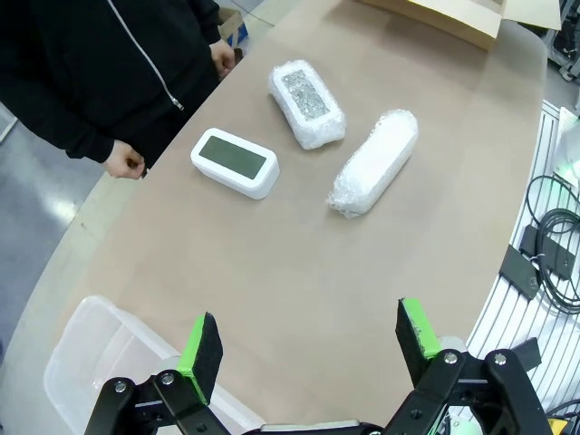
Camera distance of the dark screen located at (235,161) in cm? 49 centimeters
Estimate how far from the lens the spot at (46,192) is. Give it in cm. 169 centimeters
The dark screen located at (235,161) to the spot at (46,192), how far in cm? 190 centimeters
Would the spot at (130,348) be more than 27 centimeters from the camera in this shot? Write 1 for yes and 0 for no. 1
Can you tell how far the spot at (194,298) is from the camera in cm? 48 centimeters
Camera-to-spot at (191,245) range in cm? 51 centimeters
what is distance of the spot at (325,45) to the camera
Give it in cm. 60 centimeters
